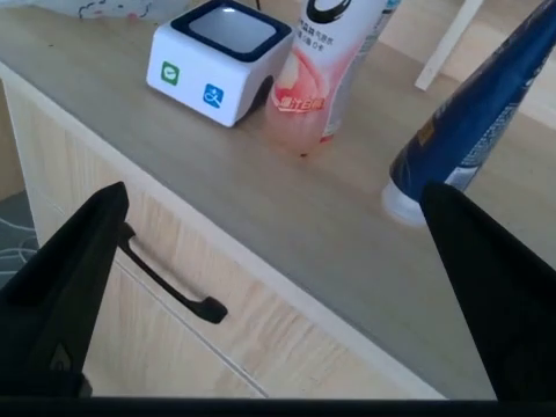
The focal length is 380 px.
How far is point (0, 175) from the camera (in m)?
1.404
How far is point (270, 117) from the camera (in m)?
0.314
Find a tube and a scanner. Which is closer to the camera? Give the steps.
Tube: pixel (494, 110), depth ≈ 22.2 cm
Scanner: pixel (214, 58), depth ≈ 30.2 cm
Compare the depths: 22.2 < 30.2
Closer to the camera: tube
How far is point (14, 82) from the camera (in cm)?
33.7
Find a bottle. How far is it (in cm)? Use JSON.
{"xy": [326, 64], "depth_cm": 26.8}
